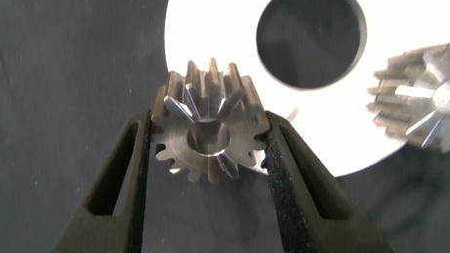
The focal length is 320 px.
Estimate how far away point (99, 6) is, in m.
0.163
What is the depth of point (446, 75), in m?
0.117
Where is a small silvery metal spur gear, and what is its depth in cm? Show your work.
Pixel: (210, 121)
Endpoints: (152, 121), (267, 121)
Size in pixels = 267 - 152 = 115 px
Physical size: about 4.0 cm
Depth = focal length * physical size / size in pixels = 320 * 4.0 / 115 = 11.1 cm
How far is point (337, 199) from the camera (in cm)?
8.2
